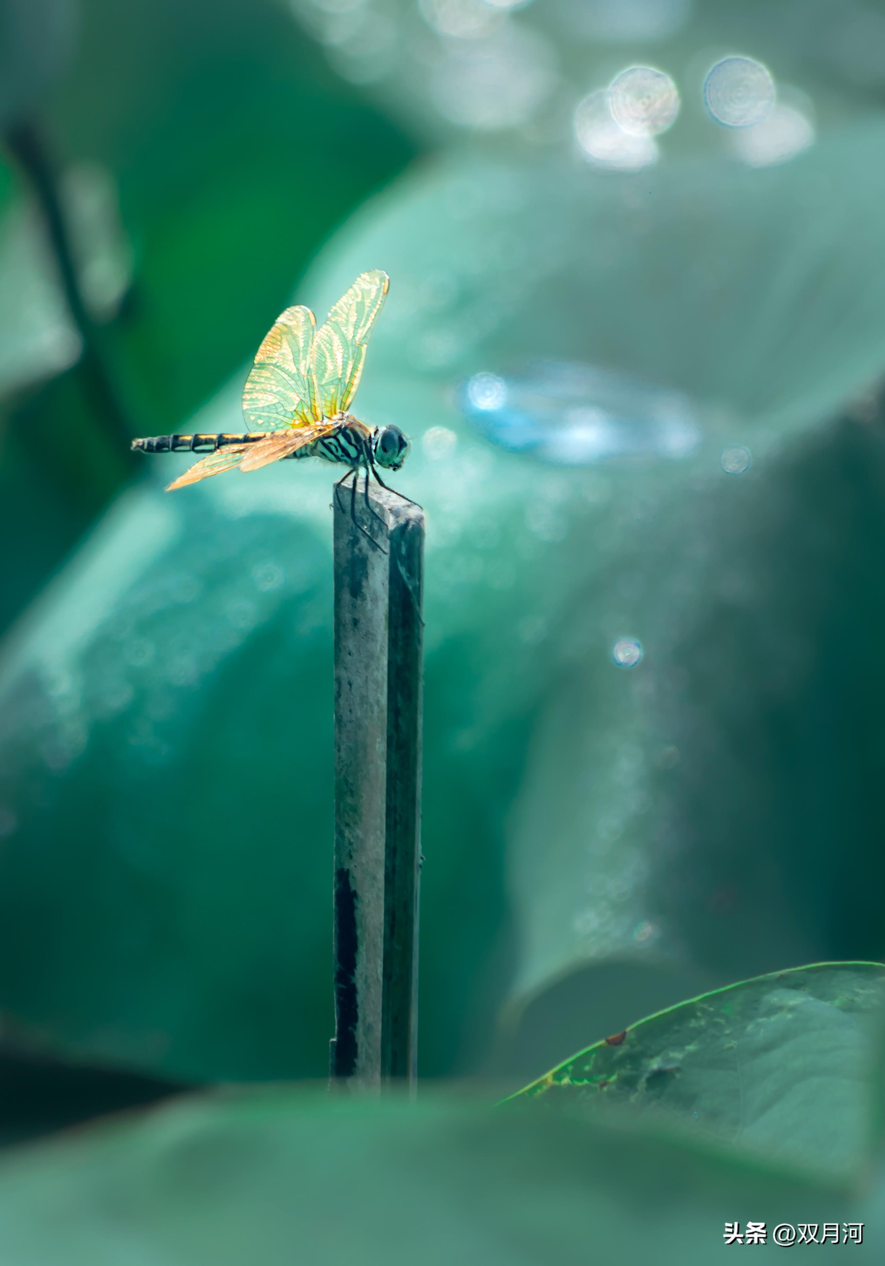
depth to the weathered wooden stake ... 21.3 centimetres
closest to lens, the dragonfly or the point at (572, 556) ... the dragonfly
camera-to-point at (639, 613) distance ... 33.7 centimetres
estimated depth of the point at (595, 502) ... 35.4 centimetres
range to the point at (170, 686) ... 34.0 centimetres
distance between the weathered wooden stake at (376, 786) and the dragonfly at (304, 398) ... 7.1 centimetres
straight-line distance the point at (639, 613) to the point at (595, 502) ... 3.2 centimetres
